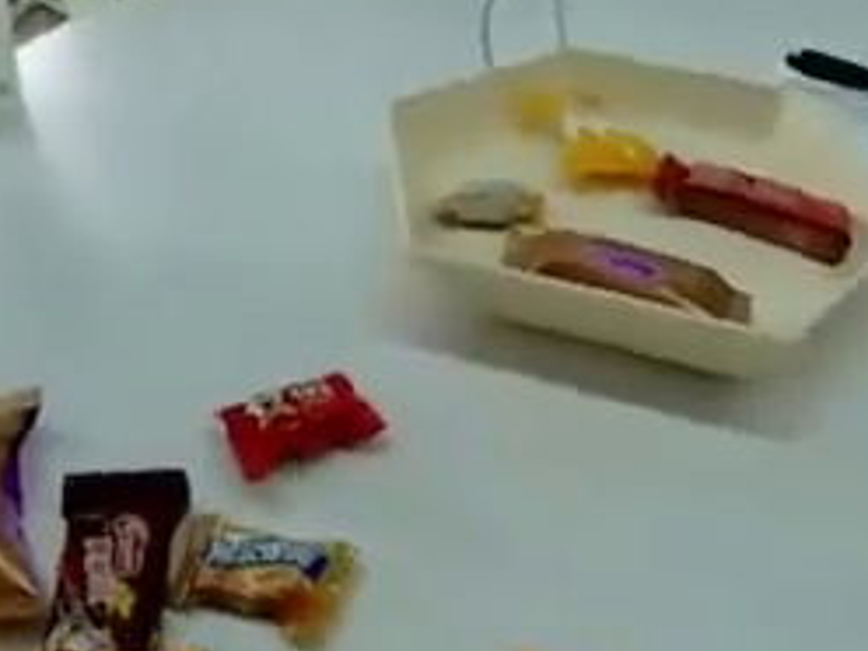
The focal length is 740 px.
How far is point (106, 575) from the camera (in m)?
0.162
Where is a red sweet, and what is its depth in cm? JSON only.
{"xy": [320, 414], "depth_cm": 20.0}
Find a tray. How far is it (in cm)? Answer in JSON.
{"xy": [460, 134], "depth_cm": 31.8}
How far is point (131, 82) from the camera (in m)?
0.469
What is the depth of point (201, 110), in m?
0.412
